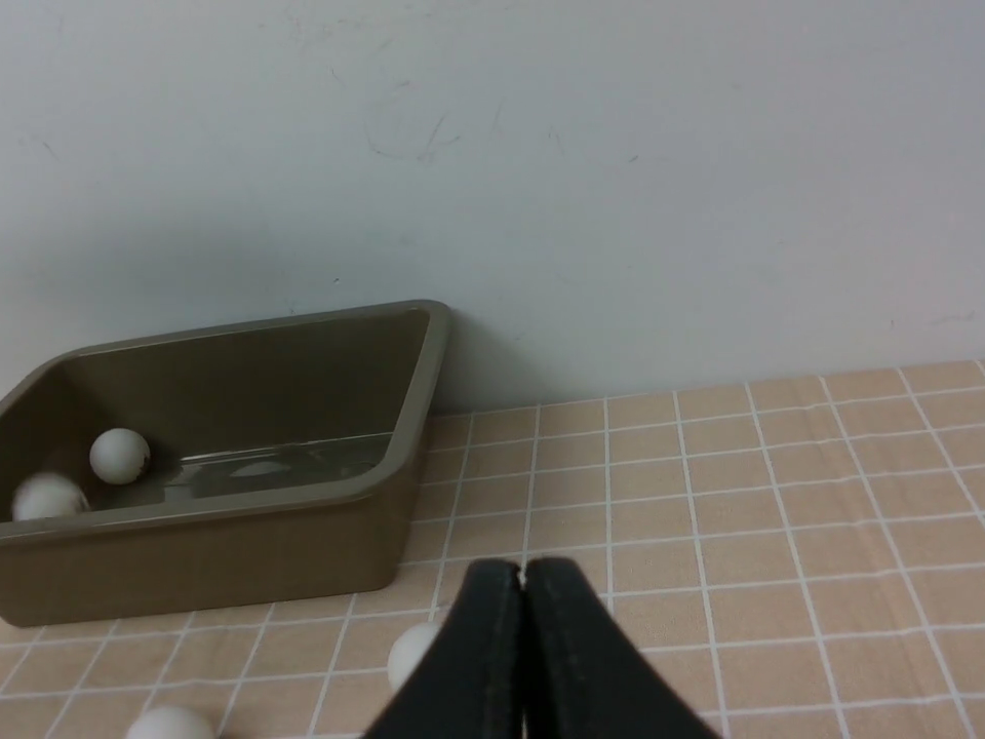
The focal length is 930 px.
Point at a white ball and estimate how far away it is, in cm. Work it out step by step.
Pixel: (118, 455)
Endpoints: (99, 435), (138, 475)
Span in the image = √((138 − 99)² + (475 − 435)²) = 56 px
True span ≈ 3.8 cm
Depth = focal length × true span / span in the image = 930 × 3.8 / 56 = 63.1 cm
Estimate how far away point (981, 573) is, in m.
0.45
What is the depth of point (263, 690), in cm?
47.3
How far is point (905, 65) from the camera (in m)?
0.53
